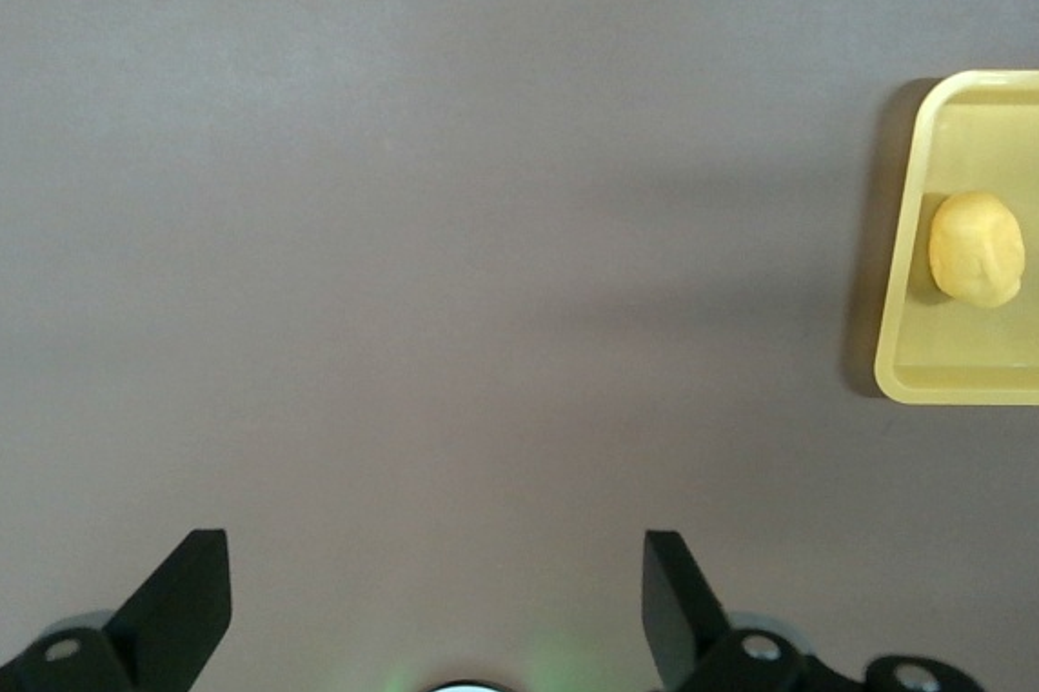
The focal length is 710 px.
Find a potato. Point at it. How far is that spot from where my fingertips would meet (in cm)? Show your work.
Where the fingertips would meet: pixel (437, 577), depth ≈ 16.4 cm
Potato: pixel (974, 240), depth ≈ 51.6 cm
Ahead = object depth − fingertip depth = 51.6 − 16.4 = 35.2 cm
Right of the fingertips ≈ 37.5 cm
Down from the fingertips ≈ -11.4 cm
Distance = √(ahead² + right² + down²) = √(35.2² + 37.5² + (-11.4)²) = 52.7 cm
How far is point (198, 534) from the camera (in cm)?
14.6
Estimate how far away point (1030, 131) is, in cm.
53.5
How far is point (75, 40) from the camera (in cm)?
54.2
